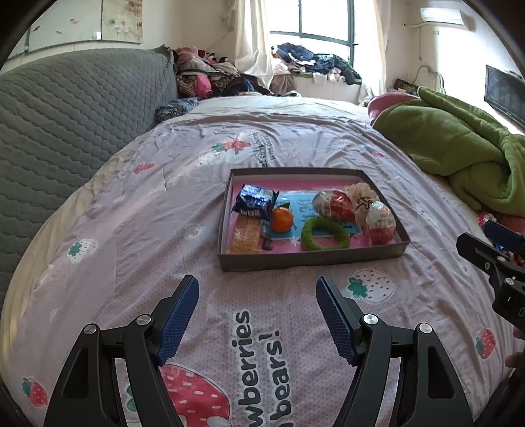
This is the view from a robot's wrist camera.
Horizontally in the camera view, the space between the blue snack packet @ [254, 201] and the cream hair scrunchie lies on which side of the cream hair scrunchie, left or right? Left
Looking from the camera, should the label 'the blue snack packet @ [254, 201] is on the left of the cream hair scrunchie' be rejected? No
